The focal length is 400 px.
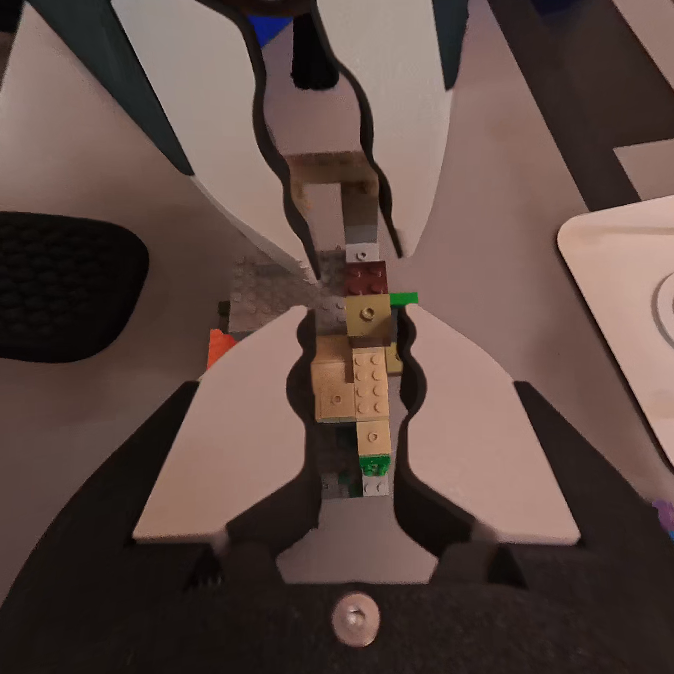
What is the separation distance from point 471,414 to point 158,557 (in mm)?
61

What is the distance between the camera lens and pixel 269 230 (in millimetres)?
130

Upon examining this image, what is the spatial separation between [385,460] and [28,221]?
362 mm

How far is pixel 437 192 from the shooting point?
360mm

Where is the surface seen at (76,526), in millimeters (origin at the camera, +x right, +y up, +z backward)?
(-41, -30, -66)

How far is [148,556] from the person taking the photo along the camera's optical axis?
0.062 meters

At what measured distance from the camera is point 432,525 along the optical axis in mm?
70

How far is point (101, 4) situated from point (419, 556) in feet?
0.929

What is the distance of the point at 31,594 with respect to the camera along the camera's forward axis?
0.058 metres

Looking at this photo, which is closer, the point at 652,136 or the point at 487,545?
the point at 487,545

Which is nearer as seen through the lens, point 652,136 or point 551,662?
point 551,662

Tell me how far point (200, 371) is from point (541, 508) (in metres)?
0.283

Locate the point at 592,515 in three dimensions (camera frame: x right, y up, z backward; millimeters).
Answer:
(42, -29, -63)

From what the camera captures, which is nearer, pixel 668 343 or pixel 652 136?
pixel 668 343

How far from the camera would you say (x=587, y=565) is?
0.057m

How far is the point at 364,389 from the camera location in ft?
0.637

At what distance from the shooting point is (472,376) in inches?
3.71
